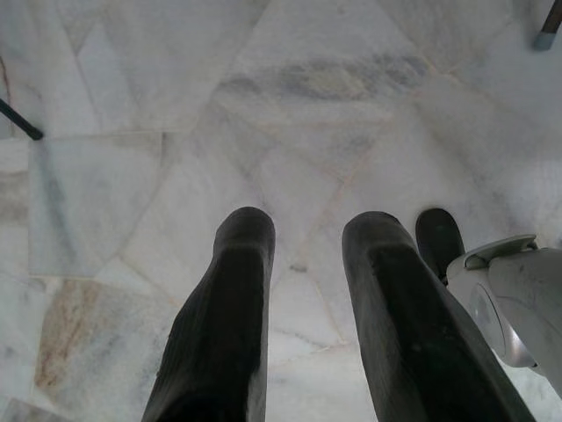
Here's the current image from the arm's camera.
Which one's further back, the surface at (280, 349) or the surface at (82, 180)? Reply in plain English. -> The surface at (82, 180) is the more distant one.
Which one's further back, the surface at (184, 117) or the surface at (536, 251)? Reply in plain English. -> The surface at (184, 117) is the more distant one.
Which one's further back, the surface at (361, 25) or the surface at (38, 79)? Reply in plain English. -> The surface at (38, 79) is the more distant one.
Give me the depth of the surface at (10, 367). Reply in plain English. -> Around 30.6 in.
